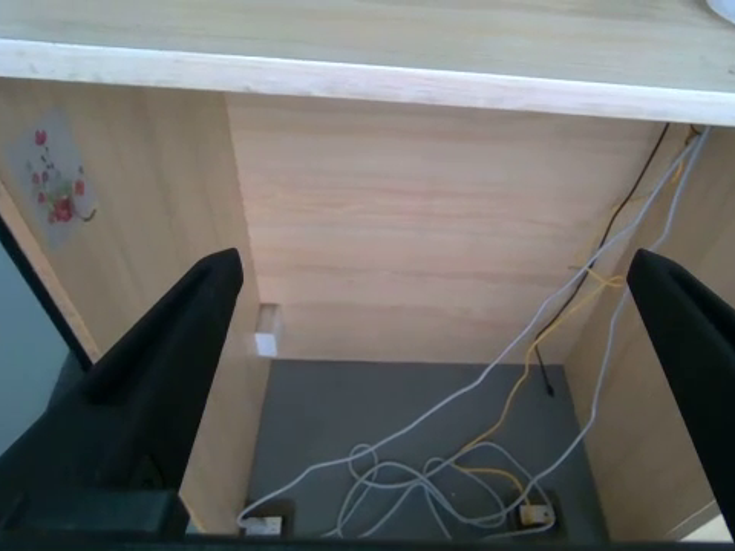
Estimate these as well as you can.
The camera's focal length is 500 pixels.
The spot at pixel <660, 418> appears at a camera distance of 86.0 centimeters.
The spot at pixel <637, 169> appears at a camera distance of 85.4 centimeters.
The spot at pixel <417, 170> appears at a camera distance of 86.9 centimeters.
